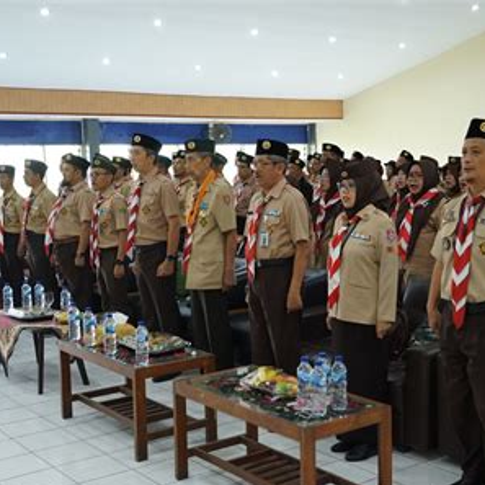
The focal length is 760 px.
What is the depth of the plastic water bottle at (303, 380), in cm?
309.4
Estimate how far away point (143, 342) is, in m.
4.129
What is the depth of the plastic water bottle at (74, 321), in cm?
465.2
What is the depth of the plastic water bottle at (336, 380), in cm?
314.5
